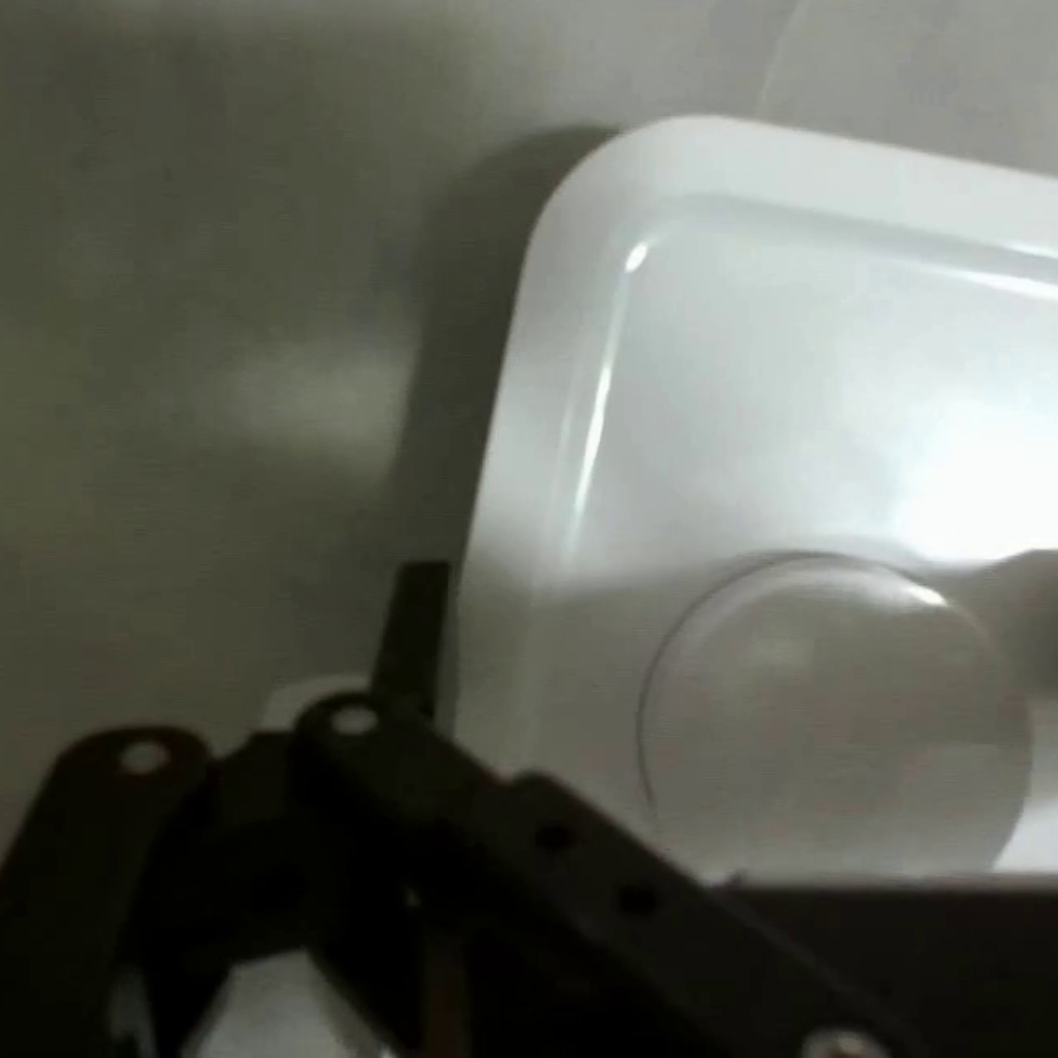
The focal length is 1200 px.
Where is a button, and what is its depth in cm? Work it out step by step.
Location: (838, 717)
Endpoints: (636, 721), (1027, 721)
Size in pixels = 1027 - 636 = 391 px
True size ≈ 5.4 cm
Depth = focal length · true size / size in pixels = 1200 · 5.4 / 391 = 16.6 cm
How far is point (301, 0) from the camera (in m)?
0.19
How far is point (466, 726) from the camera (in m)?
0.17
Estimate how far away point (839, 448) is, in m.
0.17
